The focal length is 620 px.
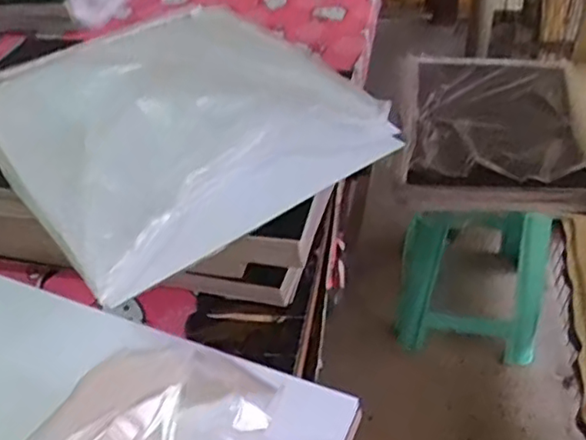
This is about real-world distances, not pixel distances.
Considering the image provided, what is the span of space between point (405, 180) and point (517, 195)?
23.8 centimetres

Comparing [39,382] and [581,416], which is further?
[581,416]

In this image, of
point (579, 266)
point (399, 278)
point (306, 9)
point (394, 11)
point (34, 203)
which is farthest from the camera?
point (394, 11)

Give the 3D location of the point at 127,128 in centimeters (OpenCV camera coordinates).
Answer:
(-20.1, -11.1, 74.9)

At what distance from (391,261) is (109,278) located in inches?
53.44

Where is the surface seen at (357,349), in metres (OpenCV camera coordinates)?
(0.190, 0.383, 1.819)

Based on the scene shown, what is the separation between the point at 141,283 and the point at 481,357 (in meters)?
1.418

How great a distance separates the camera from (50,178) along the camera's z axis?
722 mm

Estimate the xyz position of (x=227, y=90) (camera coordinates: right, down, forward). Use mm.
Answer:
(-81, -160, 764)

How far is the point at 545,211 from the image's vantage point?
1.377 m

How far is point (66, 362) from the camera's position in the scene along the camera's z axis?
633 mm

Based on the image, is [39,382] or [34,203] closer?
[39,382]

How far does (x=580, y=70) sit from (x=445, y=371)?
0.920 m

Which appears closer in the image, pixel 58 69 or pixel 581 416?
pixel 58 69

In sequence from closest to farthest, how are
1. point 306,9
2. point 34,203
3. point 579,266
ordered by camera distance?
point 34,203 → point 306,9 → point 579,266

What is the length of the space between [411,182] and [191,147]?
72.8 cm

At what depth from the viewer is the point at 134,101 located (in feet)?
2.550

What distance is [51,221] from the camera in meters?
0.678

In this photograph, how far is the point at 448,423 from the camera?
1.731 meters

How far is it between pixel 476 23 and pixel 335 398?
133.7cm

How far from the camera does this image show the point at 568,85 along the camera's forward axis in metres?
1.658

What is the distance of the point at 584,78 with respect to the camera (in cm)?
168.5

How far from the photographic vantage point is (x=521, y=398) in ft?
5.656
